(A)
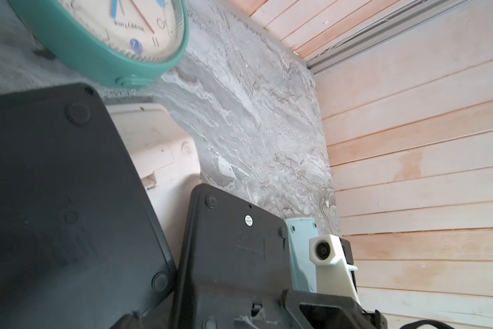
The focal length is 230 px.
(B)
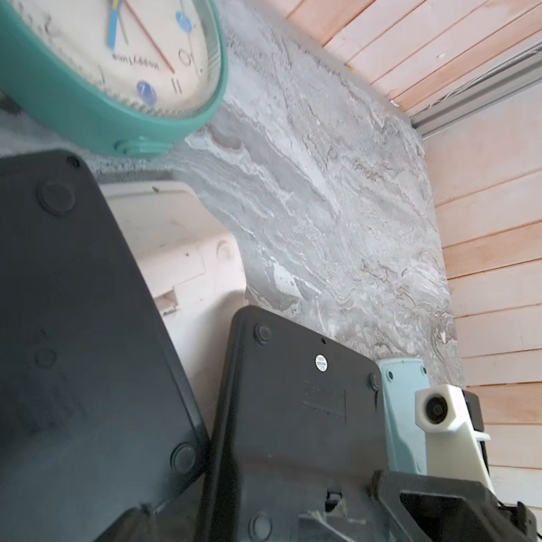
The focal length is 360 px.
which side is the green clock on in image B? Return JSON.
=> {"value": "left"}
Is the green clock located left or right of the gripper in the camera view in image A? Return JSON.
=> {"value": "left"}
